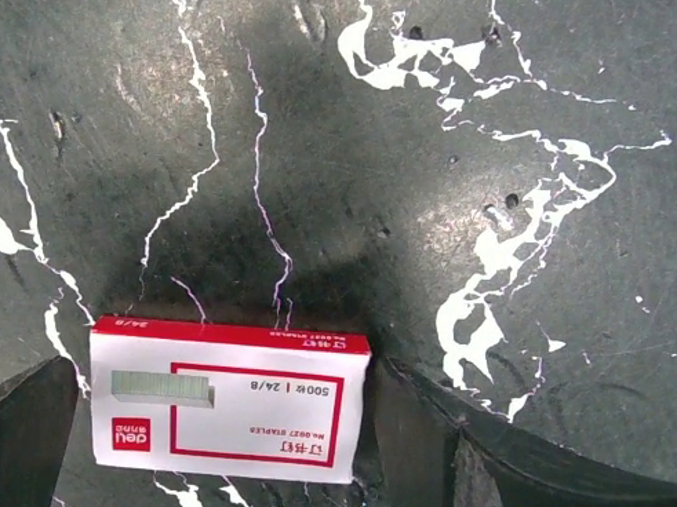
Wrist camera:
* **depth at the red label @ (131, 429):** 15.4 centimeters
* **the white box @ (261, 422) left or right of hand:** right
* **the red label @ (131, 429) sideways distance from gripper:** 2.3 centimeters left
